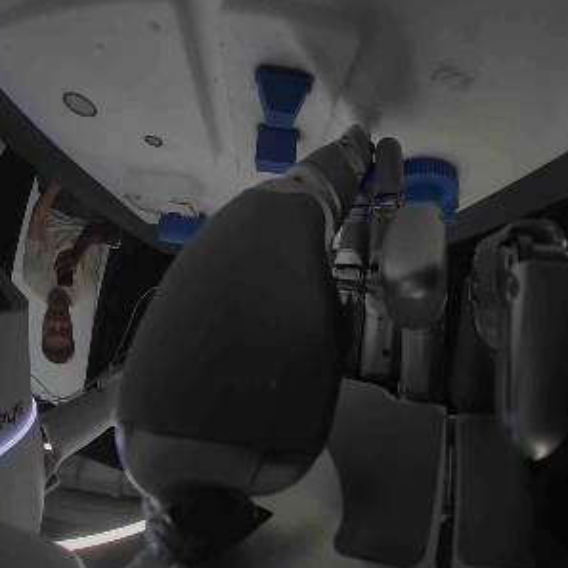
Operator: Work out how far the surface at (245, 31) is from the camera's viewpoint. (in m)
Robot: 0.072 m
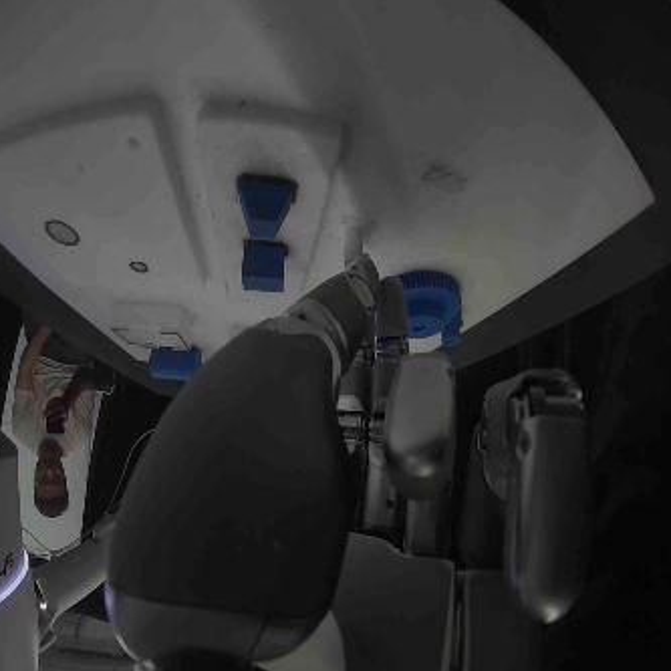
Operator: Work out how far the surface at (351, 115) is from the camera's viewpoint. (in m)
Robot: 0.089 m
